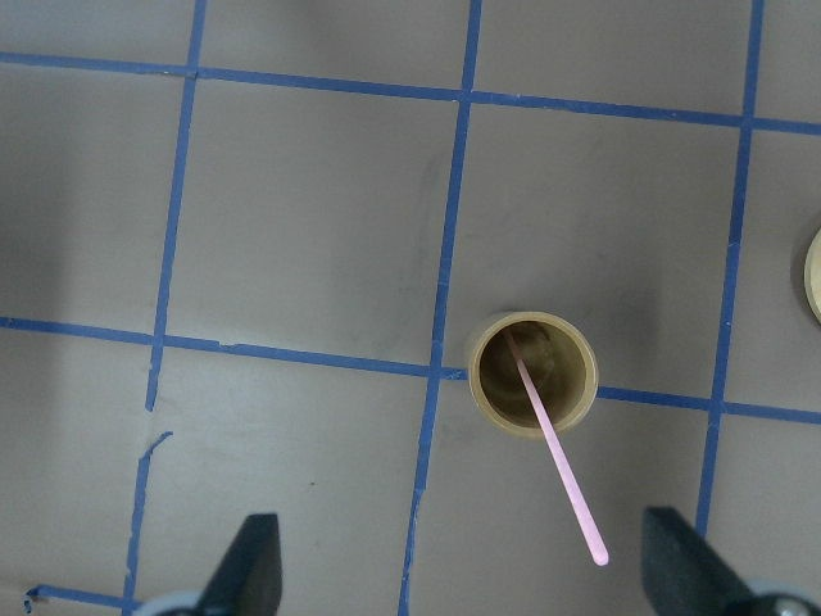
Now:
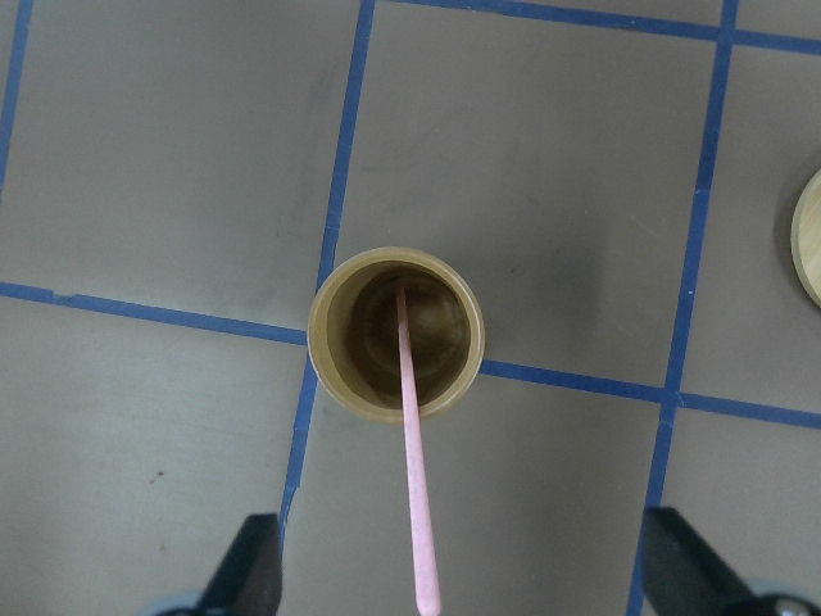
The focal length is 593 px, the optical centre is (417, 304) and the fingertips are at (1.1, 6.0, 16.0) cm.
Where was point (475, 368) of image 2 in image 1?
[592, 395]
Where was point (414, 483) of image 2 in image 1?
[569, 480]
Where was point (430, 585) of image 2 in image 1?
[600, 544]
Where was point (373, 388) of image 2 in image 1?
[501, 410]
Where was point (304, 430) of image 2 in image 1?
[427, 444]
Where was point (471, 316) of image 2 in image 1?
[585, 355]
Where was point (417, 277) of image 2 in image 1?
[519, 322]
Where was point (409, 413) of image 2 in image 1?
[549, 431]
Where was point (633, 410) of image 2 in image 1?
[687, 416]
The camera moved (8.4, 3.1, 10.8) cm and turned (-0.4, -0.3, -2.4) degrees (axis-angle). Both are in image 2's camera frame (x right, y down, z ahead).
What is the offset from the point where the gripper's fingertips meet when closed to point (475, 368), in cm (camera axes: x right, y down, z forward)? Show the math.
Match in image 1: (592, 395)
Lens distortion: small
Without the rotation = (592, 395) rotated by (0.4, 0.3, 2.4) degrees = (591, 398)
Disparity in x = 591 − 475 = 116 px
Pixels from centre = 591 − 417 = 174 px
Depth = (focal length × move right − pixels from centre × move ahead) ÷ disparity = (593 × 8.4 − 174 × 10.8) ÷ 116 = (4981.2 − 1879.2) ÷ 116 = 3102 ÷ 116 = 26.7 cm
Right of the camera = (x − centre x) × depth ÷ focal length = (475 − 417) × 26.7 ÷ 593 = 2.6 cm
Down from the camera = (y − centre y) × depth ÷ focal length = (368 − 304) × 26.7 ÷ 593 = 2.9 cm
From the fingertips = (right, down, depth) − fingertips = (2.6, 2.9, 26.7) − (1.1, 6.0, 16.0) = (1.5, -3.1, 10.7) cm
Would closing now pinch that exact spot? no
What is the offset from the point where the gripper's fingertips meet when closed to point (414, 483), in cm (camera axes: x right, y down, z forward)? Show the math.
Match in image 1: (569, 480)
Lens distortion: small
Without the rotation = (569, 480) rotated by (0.4, 0.3, 2.4) degrees = (565, 482)
Disparity in x = 565 − 414 = 151 px
Pixels from centre = 565 − 417 = 148 px
Depth = (focal length × move right − pixels from centre × move ahead) ÷ disparity = (593 × 8.4 − 148 × 10.8) ÷ 151 = (4981.2 − 1598.4) ÷ 151 = 3382.8 ÷ 151 = 22.4 cm
Right of the camera = (x − centre x) × depth ÷ focal length = (414 − 417) × 22.4 ÷ 593 = -0.1 cm
Down from the camera = (y − centre y) × depth ÷ focal length = (483 − 304) × 22.4 ÷ 593 = 6.8 cm
From the fingertips = (right, down, depth) − fingertips = (-0.1, 6.8, 22.4) − (1.1, 6.0, 16.0) = (-1.2, 0.8, 6.4) cm
Would closing now pinch that exact spot? no
